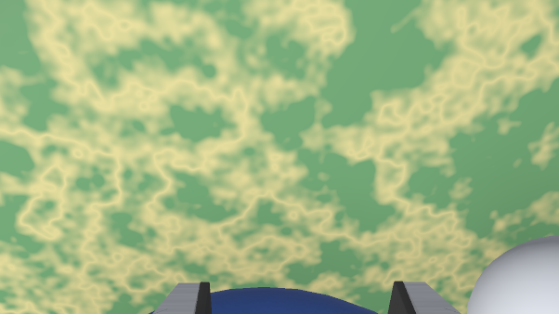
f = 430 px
0.022m forward along the gripper axis — would that still leave it short of the point at 490,72?
Answer: yes
Going by the picture from the wrist, should the gripper shift up or shift down to point at the point at 490,72?
Answer: up
What lateral correction lines the TCP up with the point at 490,72? I need it in m. Leave out the unit. Use signs: + is right.
Answer: 0.058
